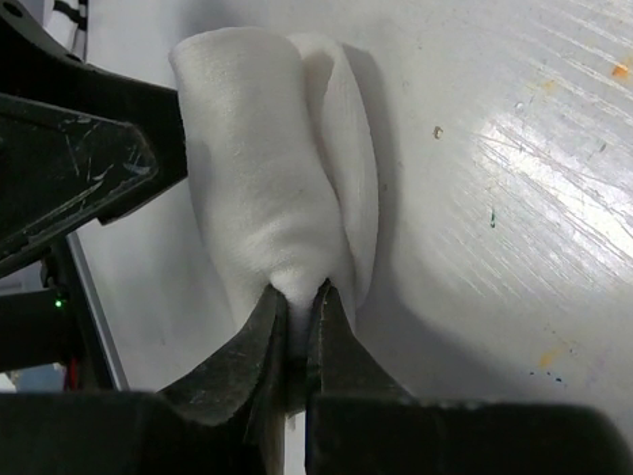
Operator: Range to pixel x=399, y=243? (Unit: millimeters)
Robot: 141 mm
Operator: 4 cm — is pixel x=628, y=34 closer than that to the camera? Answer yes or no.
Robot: no
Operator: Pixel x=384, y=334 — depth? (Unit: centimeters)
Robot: 15 cm
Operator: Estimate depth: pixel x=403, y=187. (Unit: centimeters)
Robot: 14 cm
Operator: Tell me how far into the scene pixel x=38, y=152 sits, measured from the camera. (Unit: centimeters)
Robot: 12 cm
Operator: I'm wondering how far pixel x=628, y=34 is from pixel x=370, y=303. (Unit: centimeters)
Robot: 9 cm
